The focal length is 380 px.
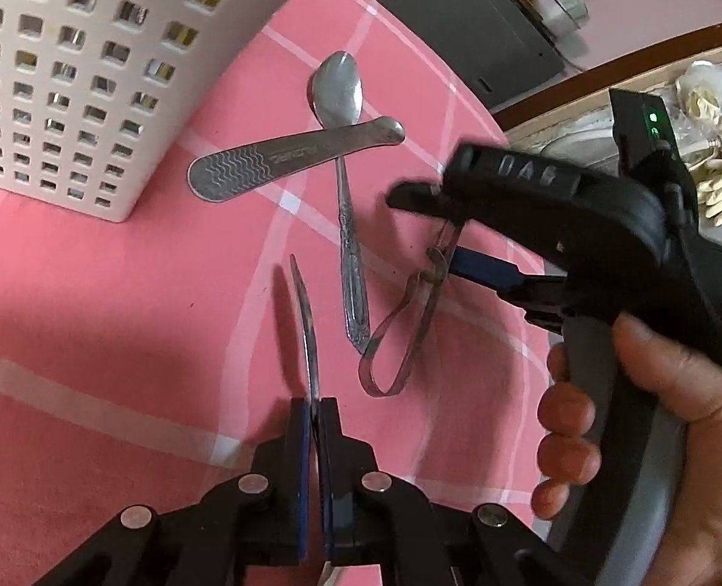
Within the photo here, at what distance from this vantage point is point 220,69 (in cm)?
5.7

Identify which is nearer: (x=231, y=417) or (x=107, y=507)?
(x=107, y=507)

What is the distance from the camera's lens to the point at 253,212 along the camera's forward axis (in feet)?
0.471

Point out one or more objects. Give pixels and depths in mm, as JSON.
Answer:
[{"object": "wave-patterned handle", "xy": [256, 162], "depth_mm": 148}, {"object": "tablecloth", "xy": [43, 315], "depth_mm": 77}, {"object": "perforated utensil holder", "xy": [61, 46], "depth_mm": 41}, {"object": "spoon", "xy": [339, 95], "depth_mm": 187}]

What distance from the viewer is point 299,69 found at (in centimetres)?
18.5

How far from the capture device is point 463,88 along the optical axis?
32.9 cm

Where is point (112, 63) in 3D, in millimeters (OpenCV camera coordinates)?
(-44, -44, 48)

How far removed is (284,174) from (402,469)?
14.5 cm

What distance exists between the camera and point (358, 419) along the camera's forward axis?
0.151 metres

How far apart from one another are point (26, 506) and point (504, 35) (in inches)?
49.16

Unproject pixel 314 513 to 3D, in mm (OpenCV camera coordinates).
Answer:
(-15, 79, 118)

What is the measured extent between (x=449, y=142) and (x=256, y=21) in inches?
10.20

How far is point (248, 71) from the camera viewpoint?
0.160 meters

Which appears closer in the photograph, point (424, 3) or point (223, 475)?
point (223, 475)

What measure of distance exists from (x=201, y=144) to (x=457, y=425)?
0.622 ft

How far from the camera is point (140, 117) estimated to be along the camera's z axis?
0.064 metres

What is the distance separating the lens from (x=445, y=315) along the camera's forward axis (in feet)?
0.699

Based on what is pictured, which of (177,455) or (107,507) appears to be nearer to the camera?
(107,507)
